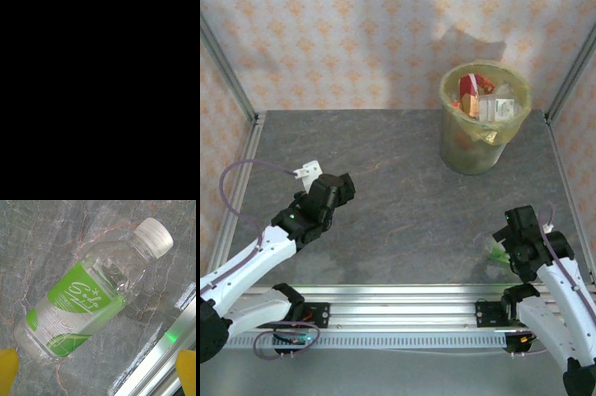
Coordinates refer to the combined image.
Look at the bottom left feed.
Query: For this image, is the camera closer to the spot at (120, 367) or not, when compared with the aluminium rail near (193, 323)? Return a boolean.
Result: false
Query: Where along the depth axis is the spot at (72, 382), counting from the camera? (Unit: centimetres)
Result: Close to 21.1 cm.
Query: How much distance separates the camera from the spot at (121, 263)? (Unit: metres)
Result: Close to 0.121 m.
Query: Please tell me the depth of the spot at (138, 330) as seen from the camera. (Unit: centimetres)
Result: That's 18.0 cm.
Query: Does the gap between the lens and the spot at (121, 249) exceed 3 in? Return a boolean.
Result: true
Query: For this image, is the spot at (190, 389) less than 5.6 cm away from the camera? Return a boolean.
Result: false
